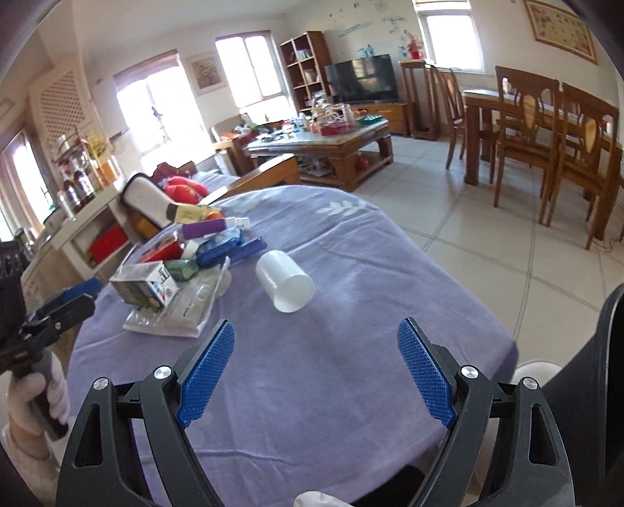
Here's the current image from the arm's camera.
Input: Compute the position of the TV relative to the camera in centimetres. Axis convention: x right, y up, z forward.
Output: (75.7, 278.6, 286.2)
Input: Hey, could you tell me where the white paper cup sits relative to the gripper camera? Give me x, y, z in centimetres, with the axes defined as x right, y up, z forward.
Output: (-2.2, -2.3, 21.7)
